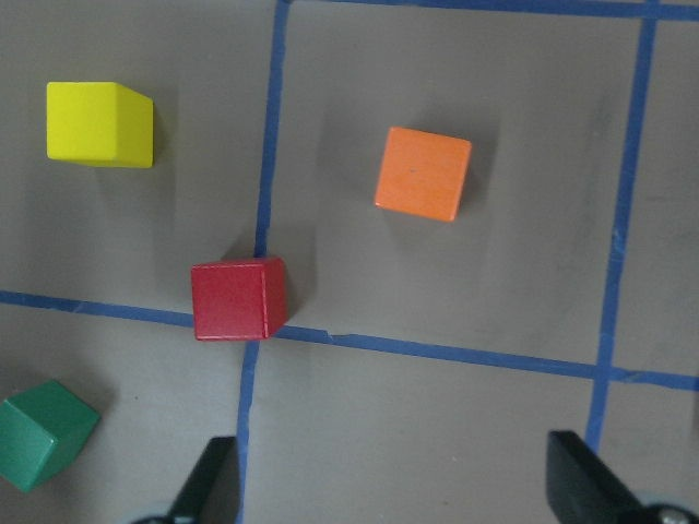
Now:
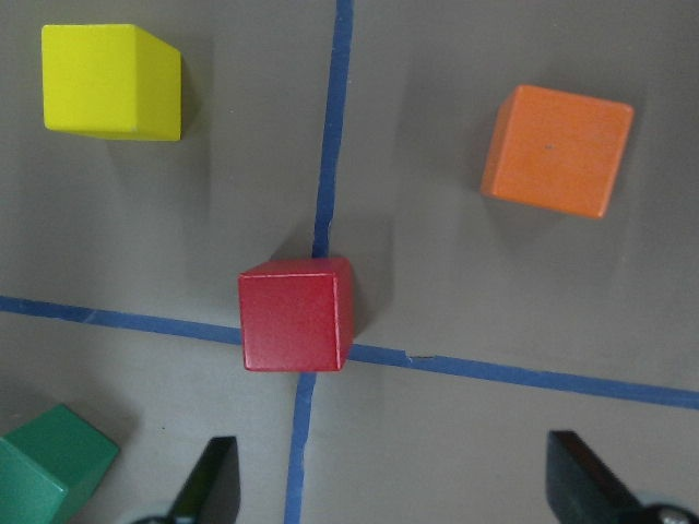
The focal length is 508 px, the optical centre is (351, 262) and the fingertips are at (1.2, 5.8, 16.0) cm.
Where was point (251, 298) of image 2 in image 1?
[200, 284]
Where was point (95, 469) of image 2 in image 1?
[80, 430]
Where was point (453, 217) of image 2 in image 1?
[361, 225]
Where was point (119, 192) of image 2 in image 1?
[103, 207]
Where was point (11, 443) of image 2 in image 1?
[12, 404]
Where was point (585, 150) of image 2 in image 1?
[438, 172]
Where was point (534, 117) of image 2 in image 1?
[402, 149]
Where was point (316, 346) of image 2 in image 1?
[249, 320]
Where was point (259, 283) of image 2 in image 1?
[206, 272]
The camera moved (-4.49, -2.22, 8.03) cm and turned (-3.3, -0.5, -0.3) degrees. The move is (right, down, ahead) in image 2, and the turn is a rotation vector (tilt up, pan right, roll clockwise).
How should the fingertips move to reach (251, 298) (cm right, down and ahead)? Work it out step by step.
Same point in image 1: (200, 284)
Lens distortion: small
Corrected for the turn = (200, 284) rotated by (3.3, 0.5, 0.3) degrees = (205, 254)
Disparity in x = 205 - 251 = -46 px
Pixels from centre = 205 - 351 = -146 px
Depth = (focal length * move right - pixels from centre * move ahead) / disparity = (508 * (-4.49) - (-146) * 8.03) / (-46) = (-2280.92 - (-1172.38)) / (-46) = -1108.54 / (-46) = 24.1 cm
Right of the camera = (x - centre x) * depth / focal length = (251 - 351) * 24.1 / 508 = -4.7 cm
Down from the camera = (y - centre y) * depth / focal length = (298 - 262) * 24.1 / 508 = 1.7 cm
From the fingertips = (right, down, depth) - fingertips = (-4.7, 1.7, 24.1) - (1.2, 5.8, 16.0) = (-5.9, -4.1, 8.1) cm
Would closing now pinch that exact spot? no
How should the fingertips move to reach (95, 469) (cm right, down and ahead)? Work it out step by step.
Same point in image 1: (80, 430)
Lens distortion: small
Corrected for the turn = (80, 430) rotated by (3.3, 0.5, 0.3) degrees = (89, 396)
Disparity in y = 396 - 469 = -73 px
Pixels from centre = 396 - 262 = 134 px
Depth = (focal length * move down - pixels from centre * move ahead) / disparity = (508 * (-2.22) - 134 * 8.03) / (-73) = (-1127.76 - 1076.02) / (-73) = -2203.78 / (-73) = 30.2 cm
Right of the camera: about -15.2 cm
Down from the camera: about 12.5 cm
From the fingertips = (right, down, depth) - fingertips = (-15.2, 12.5, 30.2) - (1.2, 5.8, 16.0) = (-16.4, 6.7, 14.2) cm
Would closing now pinch that exact spot? no
